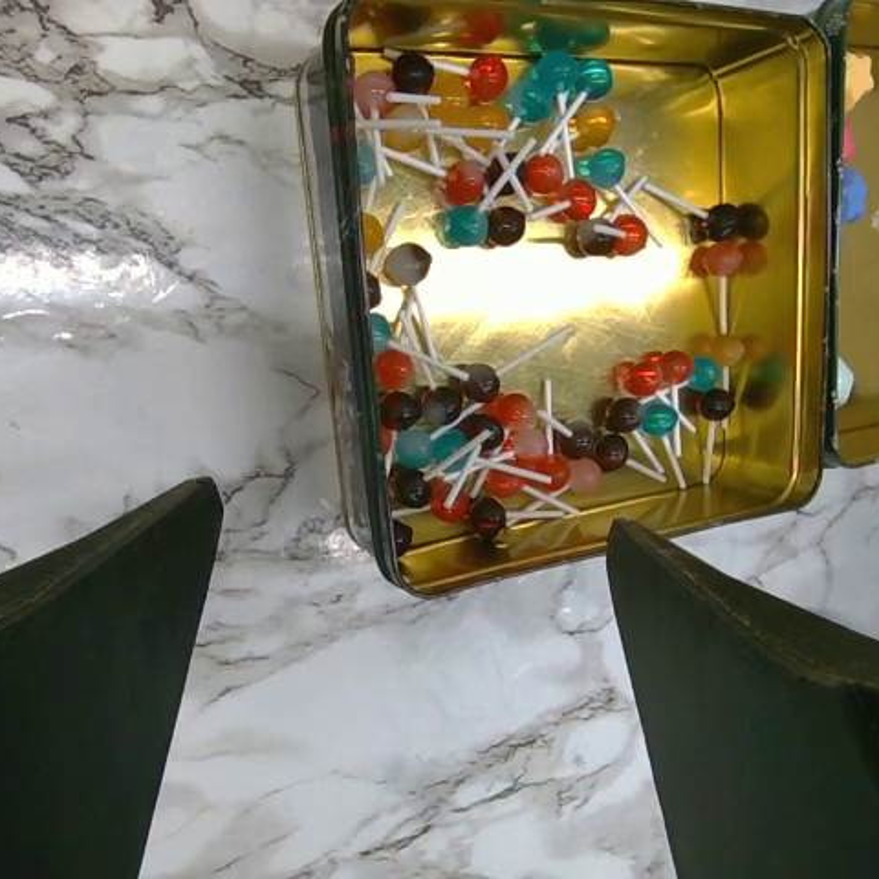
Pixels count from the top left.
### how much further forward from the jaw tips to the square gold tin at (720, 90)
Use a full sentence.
The square gold tin at (720, 90) lies ahead of the gripper tips, along the gripper axis, by 20.4 cm.

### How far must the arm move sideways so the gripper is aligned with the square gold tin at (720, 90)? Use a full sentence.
The horizontal offset in the image from the tool tip to the square gold tin at (720, 90) is 11.8 cm right.

